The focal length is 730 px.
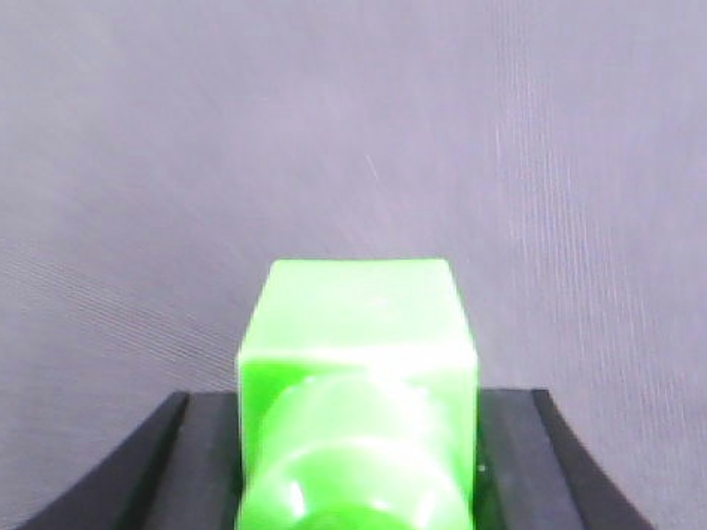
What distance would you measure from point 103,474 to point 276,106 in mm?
253

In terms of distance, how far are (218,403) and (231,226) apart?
19.6cm

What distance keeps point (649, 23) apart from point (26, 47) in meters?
0.297

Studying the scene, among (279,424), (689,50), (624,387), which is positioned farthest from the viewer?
(689,50)

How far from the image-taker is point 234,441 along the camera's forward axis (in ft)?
0.334

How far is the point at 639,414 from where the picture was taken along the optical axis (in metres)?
0.269

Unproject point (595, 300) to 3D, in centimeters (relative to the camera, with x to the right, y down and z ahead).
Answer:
(9.3, 1.4, 28.6)

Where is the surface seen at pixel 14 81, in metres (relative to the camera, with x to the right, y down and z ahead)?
(-0.153, -0.083, 0.329)

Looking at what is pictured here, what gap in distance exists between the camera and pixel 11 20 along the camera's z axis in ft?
1.133

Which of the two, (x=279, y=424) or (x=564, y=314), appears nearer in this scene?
(x=279, y=424)

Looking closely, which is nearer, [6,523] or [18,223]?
[6,523]

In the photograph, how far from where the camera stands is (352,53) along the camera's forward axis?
340 millimetres

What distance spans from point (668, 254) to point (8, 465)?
10.12 inches

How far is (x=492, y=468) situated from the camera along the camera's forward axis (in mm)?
95

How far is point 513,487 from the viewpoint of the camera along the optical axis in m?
0.091

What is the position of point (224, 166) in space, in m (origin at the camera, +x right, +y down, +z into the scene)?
(-0.055, -0.042, 0.311)

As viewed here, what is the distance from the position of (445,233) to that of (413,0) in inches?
5.14

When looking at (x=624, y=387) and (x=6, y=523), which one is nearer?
(x=6, y=523)

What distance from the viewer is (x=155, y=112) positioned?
0.323 m

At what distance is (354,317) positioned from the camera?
0.107 metres

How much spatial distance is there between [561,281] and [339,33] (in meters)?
0.156

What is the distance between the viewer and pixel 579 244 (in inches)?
11.64

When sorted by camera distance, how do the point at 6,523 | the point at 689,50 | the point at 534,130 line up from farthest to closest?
the point at 689,50, the point at 534,130, the point at 6,523
